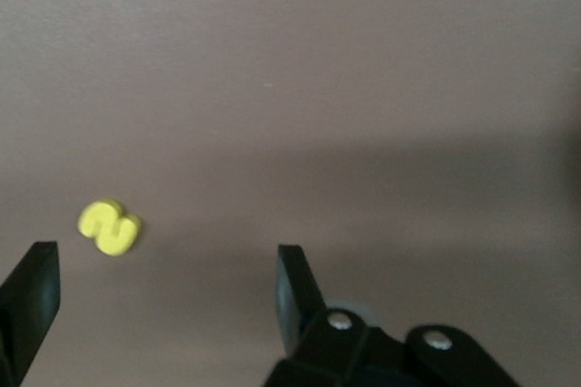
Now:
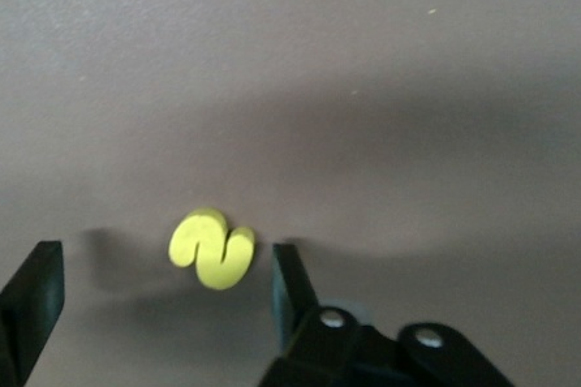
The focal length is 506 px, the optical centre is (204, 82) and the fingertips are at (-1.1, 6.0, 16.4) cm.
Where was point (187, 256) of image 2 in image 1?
[90, 230]
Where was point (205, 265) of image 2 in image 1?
[103, 237]
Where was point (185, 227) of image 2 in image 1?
[91, 210]
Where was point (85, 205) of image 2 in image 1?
[27, 188]
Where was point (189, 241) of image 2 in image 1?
[93, 220]
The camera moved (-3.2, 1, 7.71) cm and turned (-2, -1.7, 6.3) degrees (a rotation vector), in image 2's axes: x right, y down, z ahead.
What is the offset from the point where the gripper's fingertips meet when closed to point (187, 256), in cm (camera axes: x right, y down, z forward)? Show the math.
Same point in image 1: (90, 230)
Lens distortion: small
Corrected for the turn = (90, 230) rotated by (2, 1.7, -6.3) degrees = (122, 221)
Parallax in x = 122 - 187 = -65 px
Pixels from centre = 122 - 204 = -82 px
Depth = (focal length · move right - pixels from centre · move ahead) / parallax = (506 · (-3.2) - (-82) · 7.71) / (-65) = (-1619.2 - (-632.22)) / (-65) = -986.98 / (-65) = 15.2 cm
Right of the camera = (x - centre x) · depth / focal length = (187 - 204) · 15.2 / 506 = -0.5 cm
Down from the camera = (y - centre y) · depth / focal length = (256 - 82) · 15.2 / 506 = 5.2 cm
From the fingertips = (right, down, depth) - fingertips = (-0.5, 5.2, 15.2) - (-1.1, 6.0, 16.4) = (0.6, -0.8, -1.2) cm
Would closing now pinch that exact spot? yes
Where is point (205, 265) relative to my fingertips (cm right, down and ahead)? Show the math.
Same point in image 1: (103, 237)
Lens distortion: small
Corrected for the turn = (103, 237) rotated by (2, 1.7, -6.3) degrees = (136, 226)
Parallax in x = 136 - 205 = -69 px
Pixels from centre = 136 - 204 = -68 px
Depth = (focal length · move right - pixels from centre · move ahead) / parallax = (506 · (-3.2) - (-68) · 7.71) / (-69) = (-1619.2 - (-524.28)) / (-69) = -1094.92 / (-69) = 15.9 cm
Right of the camera = (x - centre x) · depth / focal length = (205 - 204) · 15.9 / 506 = 0.0 cm
Down from the camera = (y - centre y) · depth / focal length = (265 - 82) · 15.9 / 506 = 5.8 cm
From the fingertips = (right, down, depth) - fingertips = (0.0, 5.8, 15.9) - (-1.1, 6.0, 16.4) = (1.1, -0.2, -0.5) cm
Would closing now pinch that exact spot? yes
